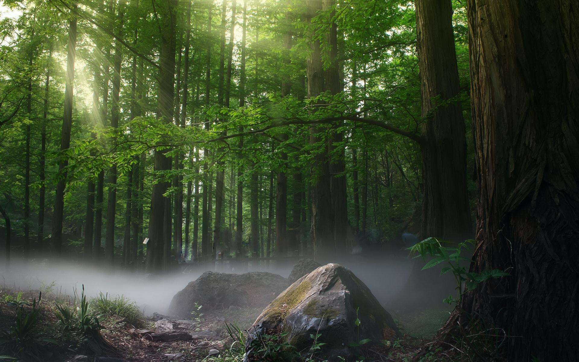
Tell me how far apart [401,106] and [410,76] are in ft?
10.2

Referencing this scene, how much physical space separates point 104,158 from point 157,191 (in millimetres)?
8232

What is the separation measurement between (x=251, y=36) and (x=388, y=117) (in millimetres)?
17465

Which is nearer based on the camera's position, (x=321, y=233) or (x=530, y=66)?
(x=530, y=66)

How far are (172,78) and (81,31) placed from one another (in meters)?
3.59

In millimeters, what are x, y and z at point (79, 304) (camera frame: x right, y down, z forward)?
(-4249, 2504, 6980)

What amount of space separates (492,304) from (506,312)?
0.36 feet

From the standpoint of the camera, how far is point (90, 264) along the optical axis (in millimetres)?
16156

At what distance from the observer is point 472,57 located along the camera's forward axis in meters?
3.43

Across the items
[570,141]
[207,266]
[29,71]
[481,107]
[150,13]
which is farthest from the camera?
[207,266]

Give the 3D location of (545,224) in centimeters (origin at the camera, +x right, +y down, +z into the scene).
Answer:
(198, 34, 267)

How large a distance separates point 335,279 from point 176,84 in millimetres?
14317

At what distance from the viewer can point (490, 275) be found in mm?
2646

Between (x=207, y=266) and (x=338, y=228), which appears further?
(x=207, y=266)

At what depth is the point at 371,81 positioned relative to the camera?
1705 cm

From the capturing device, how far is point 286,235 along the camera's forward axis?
61.4 ft

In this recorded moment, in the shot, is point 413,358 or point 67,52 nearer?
point 413,358

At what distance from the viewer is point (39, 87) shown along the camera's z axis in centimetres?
1336

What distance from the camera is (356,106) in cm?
623

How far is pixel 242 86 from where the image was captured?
17.8 metres

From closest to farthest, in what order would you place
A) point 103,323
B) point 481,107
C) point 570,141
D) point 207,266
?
point 570,141 < point 481,107 < point 103,323 < point 207,266

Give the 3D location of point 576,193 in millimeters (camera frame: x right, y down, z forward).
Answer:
(2179, 93, 2623)

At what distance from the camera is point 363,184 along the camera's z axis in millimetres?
19141
